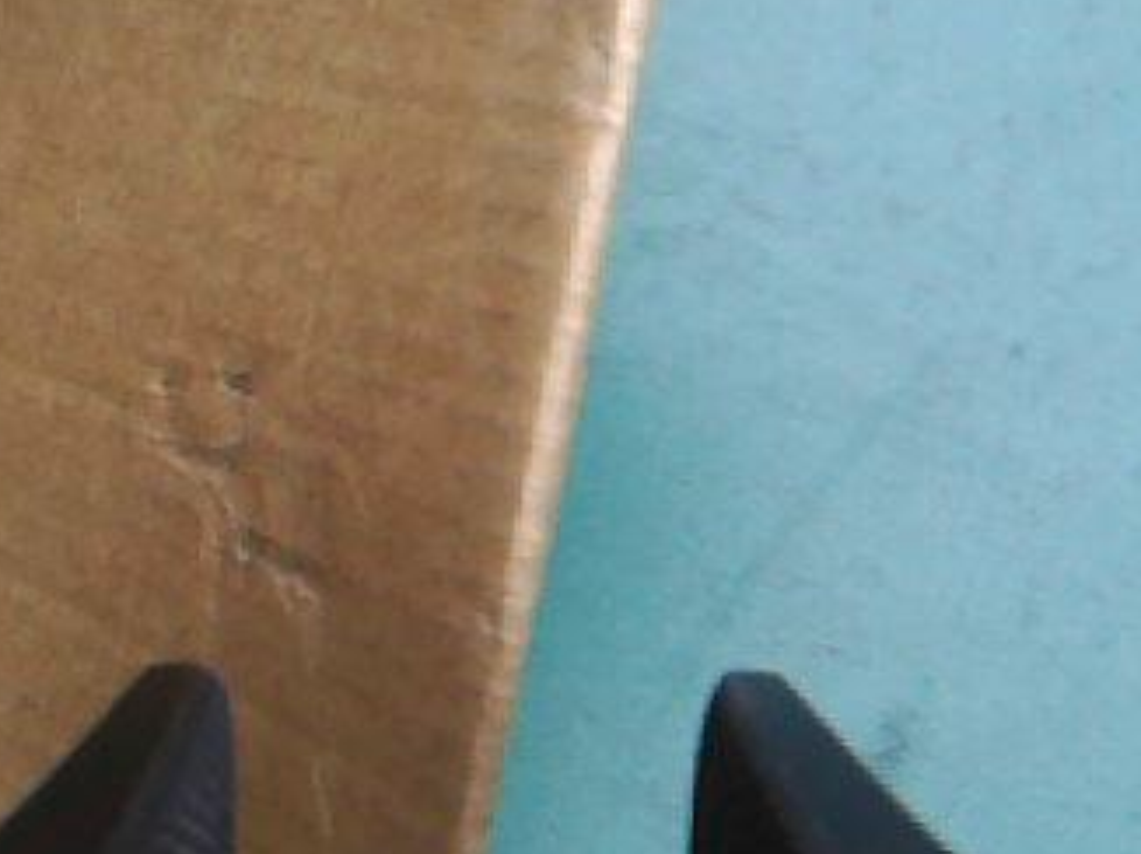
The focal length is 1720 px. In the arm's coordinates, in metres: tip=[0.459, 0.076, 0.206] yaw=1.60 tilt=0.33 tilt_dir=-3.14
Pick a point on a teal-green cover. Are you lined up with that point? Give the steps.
Teal-green cover: pixel (1076, 285)
Where the gripper would land: (460, 762)
Error right in the picture ≈ 0.086 m
Error up in the picture ≈ 0.038 m
Picture right, in the arm's axes = (cos(yaw), sin(yaw)) = (cos(1.60), sin(1.60)) = (-0.029, 1.000)
Picture up, in the arm's axes = (-sin(yaw), cos(yaw)) = (-1.000, -0.029)
Move = error right × picture right + error up × picture up = 0.086 × (-0.029, 1.000) + 0.038 × (-1.000, -0.029) = (-0.040, 0.085) m
Goal = tip + move = (0.459, 0.076) + (-0.040, 0.085) = (0.419, 0.161) m
Distance to move = √((-0.040)² + 0.085²) = 0.094 m
Lined up (within 0.02 m)? 0.094 ≥ 0.02, so no
